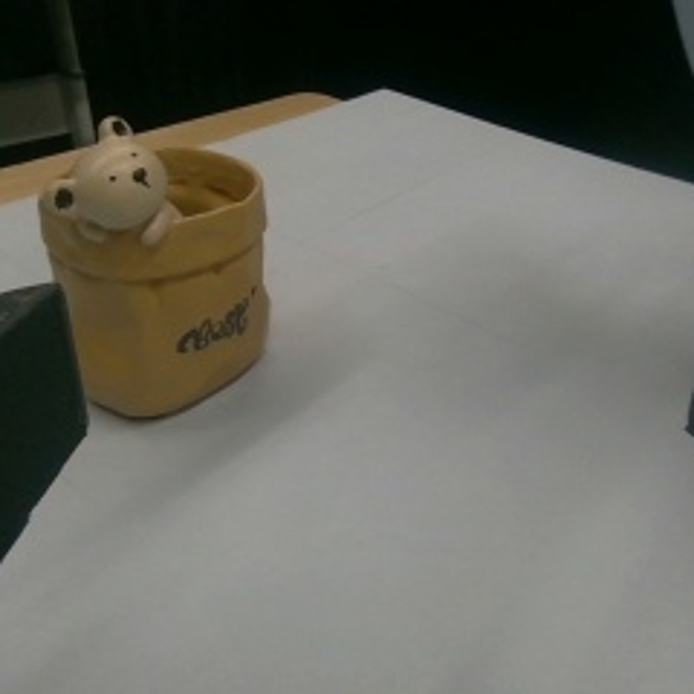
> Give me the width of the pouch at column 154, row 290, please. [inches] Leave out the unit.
2.9
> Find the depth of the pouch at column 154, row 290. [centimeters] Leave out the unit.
20.6
